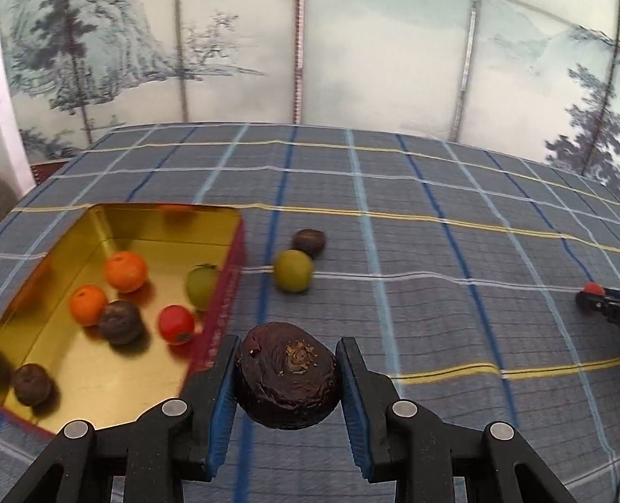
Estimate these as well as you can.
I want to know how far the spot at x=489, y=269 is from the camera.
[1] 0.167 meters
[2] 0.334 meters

[2] 0.334 meters

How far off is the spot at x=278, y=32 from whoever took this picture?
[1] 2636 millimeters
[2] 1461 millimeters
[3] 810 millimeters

[3] 810 millimeters

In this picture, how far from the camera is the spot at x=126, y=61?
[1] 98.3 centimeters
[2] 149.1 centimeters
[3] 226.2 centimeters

[1] 98.3 centimeters

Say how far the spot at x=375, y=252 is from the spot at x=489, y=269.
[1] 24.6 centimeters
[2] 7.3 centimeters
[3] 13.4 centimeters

[3] 13.4 centimeters

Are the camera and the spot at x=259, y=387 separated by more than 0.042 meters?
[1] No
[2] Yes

[2] Yes

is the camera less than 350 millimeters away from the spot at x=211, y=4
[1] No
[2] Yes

[1] No

